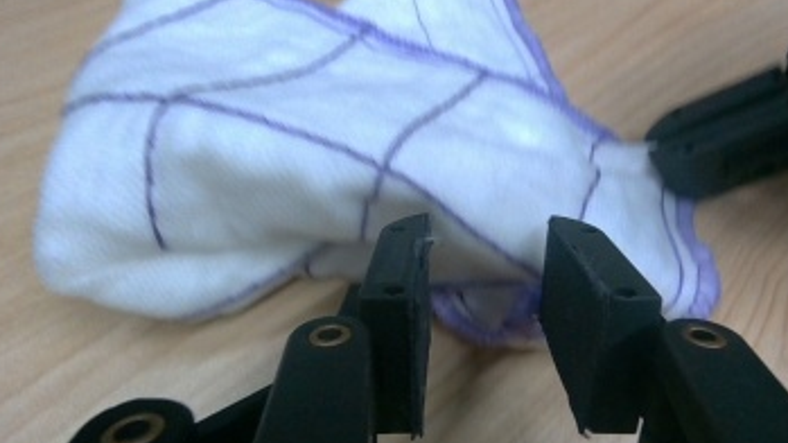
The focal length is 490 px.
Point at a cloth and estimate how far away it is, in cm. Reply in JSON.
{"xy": [281, 120], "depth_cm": 10.2}
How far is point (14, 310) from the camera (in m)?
0.125
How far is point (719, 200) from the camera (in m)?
0.165
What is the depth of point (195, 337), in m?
0.125
